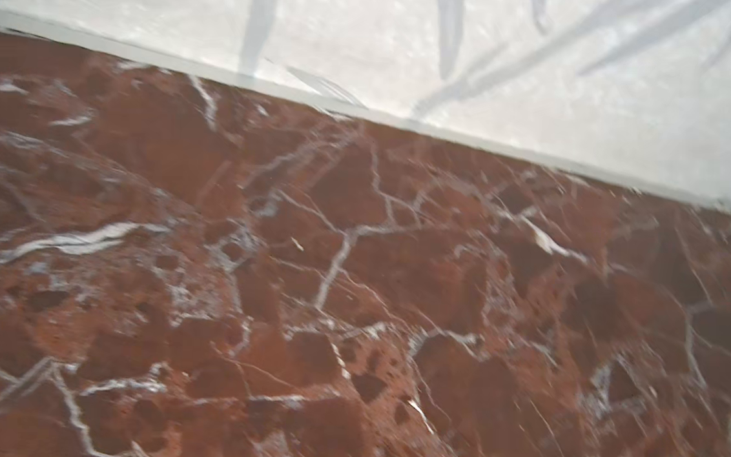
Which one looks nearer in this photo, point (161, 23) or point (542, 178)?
point (161, 23)

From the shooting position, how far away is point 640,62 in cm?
51.5

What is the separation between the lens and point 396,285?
16.13 inches

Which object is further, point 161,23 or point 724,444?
point 724,444

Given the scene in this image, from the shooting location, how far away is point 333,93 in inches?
19.77

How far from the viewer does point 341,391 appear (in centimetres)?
34.2

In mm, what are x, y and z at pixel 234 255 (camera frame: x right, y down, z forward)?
(-113, 22, 353)

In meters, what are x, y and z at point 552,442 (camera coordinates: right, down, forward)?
(0.156, 0.175, 0.405)

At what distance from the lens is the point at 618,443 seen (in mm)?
435

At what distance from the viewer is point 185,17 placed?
0.413 metres

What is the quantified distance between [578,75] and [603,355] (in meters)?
0.272

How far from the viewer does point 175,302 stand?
1.033ft

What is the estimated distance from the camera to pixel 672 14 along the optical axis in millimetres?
475

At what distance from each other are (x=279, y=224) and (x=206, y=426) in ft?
0.561

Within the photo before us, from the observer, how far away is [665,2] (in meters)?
0.464

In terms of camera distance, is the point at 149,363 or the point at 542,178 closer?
the point at 149,363

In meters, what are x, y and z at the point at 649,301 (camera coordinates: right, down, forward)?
(0.301, 0.077, 0.541)

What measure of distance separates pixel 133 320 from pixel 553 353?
38.2 centimetres

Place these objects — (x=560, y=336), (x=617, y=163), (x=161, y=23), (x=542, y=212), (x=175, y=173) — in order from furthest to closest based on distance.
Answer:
(x=617, y=163), (x=542, y=212), (x=560, y=336), (x=161, y=23), (x=175, y=173)

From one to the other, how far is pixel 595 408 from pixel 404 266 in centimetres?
21.3

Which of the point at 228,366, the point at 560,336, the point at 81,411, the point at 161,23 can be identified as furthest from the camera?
the point at 560,336

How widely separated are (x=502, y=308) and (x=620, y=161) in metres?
0.310

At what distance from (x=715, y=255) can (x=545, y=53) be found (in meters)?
0.342
